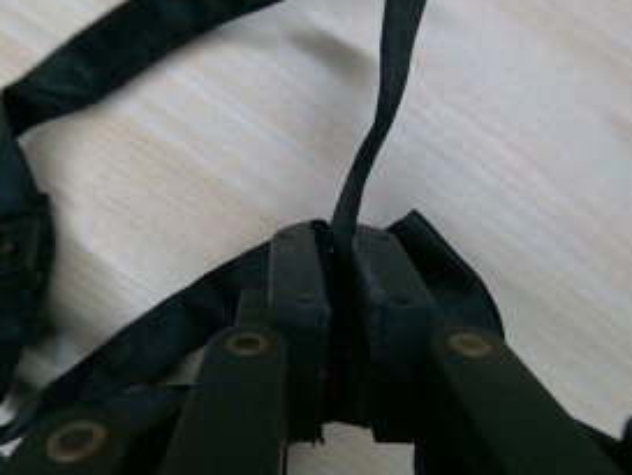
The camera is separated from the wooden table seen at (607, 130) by 13.2 cm.
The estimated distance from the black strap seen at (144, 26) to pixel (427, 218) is 8.4 cm.
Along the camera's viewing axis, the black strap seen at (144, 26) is 11.9 cm out.
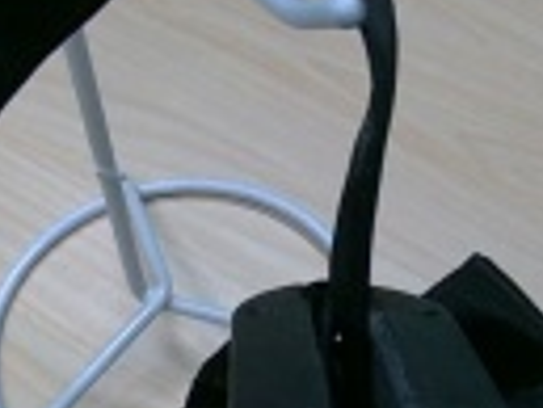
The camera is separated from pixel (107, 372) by 30.7 cm.
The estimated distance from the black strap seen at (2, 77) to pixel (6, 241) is 25.6 cm.
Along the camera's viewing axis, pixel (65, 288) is 32.8 cm out.
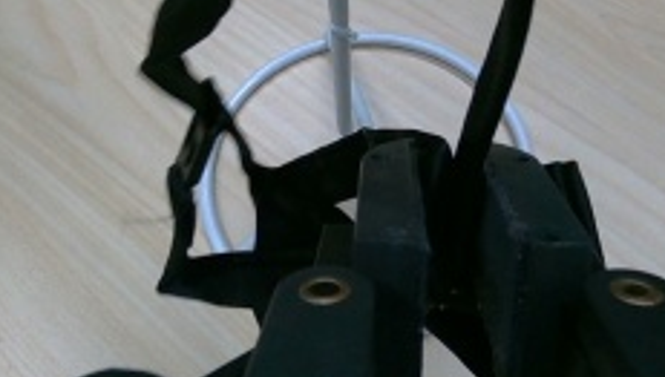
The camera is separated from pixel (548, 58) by 27.7 cm.
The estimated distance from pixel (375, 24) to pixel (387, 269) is 23.1 cm.
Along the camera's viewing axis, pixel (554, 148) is 25.8 cm out.
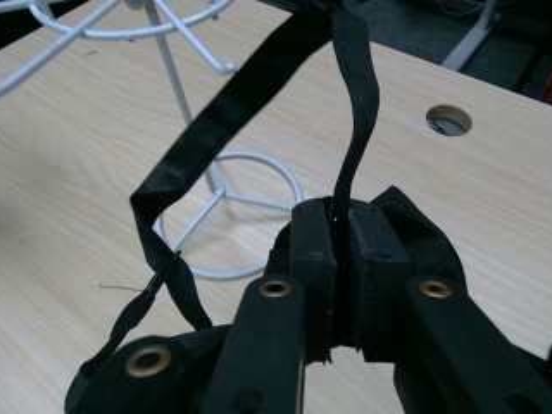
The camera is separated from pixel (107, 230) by 35.1 cm.
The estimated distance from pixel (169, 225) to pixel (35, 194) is 14.5 cm.
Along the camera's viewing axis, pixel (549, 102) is 94.2 cm out.
